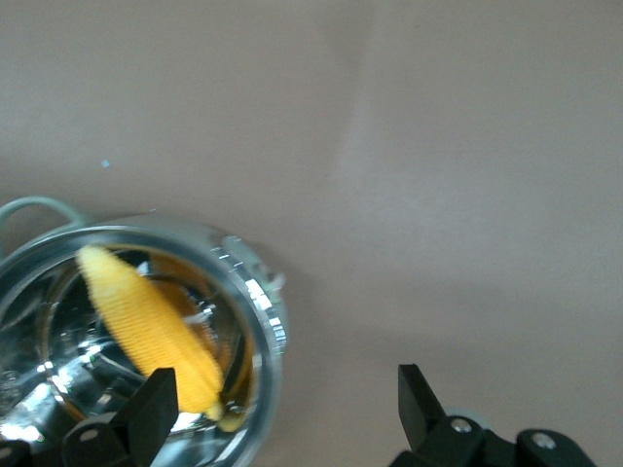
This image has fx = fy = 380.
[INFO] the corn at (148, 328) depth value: 27.9 centimeters
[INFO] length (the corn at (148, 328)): 17.7 centimeters
